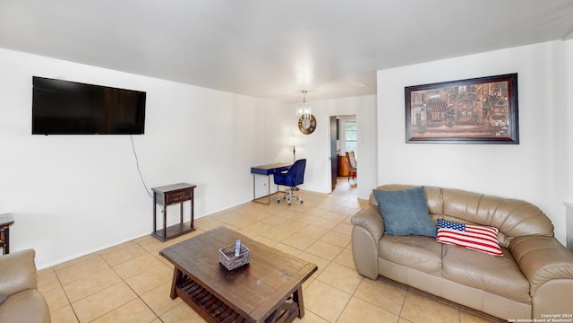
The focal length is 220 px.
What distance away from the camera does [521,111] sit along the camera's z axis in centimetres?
235

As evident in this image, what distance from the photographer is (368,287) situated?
219cm

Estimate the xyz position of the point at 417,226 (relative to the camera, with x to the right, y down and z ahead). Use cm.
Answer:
(134, 66, 227)

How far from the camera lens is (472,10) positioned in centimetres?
171

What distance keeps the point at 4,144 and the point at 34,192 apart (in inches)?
22.7

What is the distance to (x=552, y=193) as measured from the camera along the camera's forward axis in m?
2.26

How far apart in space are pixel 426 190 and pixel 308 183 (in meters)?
3.66

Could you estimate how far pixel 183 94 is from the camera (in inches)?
151

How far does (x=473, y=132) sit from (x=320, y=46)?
201cm

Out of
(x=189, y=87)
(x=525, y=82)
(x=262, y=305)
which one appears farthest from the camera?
(x=189, y=87)

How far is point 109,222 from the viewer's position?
10.1ft

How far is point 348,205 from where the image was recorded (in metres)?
4.80

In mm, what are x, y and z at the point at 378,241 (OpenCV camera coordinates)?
(915, 799, 2221)

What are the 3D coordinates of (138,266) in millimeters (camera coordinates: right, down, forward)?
(-1741, 1225, 2617)

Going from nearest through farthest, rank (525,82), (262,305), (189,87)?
(262,305), (525,82), (189,87)

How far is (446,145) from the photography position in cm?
275

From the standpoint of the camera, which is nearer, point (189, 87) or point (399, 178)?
point (399, 178)

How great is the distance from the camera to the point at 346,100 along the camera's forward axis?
210 inches

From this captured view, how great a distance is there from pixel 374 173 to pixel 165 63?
14.6 ft

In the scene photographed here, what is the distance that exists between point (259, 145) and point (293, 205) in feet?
5.29

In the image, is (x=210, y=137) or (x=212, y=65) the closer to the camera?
(x=212, y=65)

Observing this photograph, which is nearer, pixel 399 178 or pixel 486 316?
pixel 486 316

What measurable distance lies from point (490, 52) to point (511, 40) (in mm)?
261
